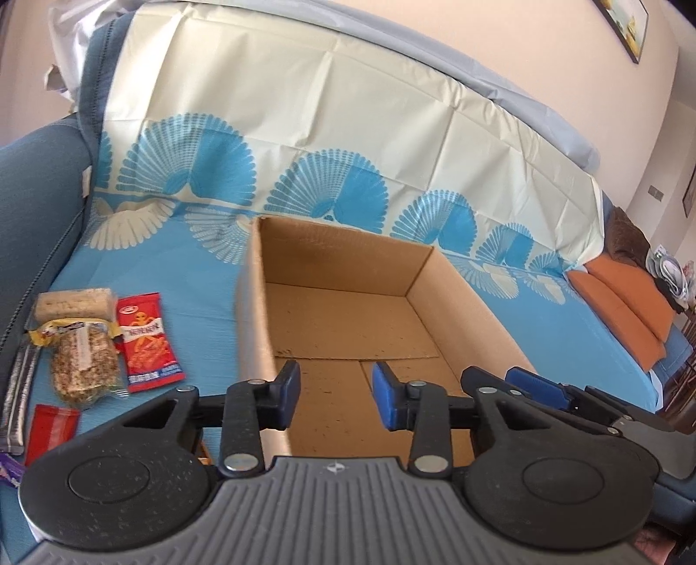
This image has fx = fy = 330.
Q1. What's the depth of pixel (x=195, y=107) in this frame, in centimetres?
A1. 46.2

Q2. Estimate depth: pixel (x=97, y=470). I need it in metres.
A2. 0.046

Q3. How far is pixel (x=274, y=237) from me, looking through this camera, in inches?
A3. 15.5

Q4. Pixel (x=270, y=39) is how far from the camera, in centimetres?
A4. 45.5

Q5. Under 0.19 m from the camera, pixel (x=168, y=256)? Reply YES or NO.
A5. NO

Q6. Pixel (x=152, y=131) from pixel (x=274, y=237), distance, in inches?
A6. 12.5

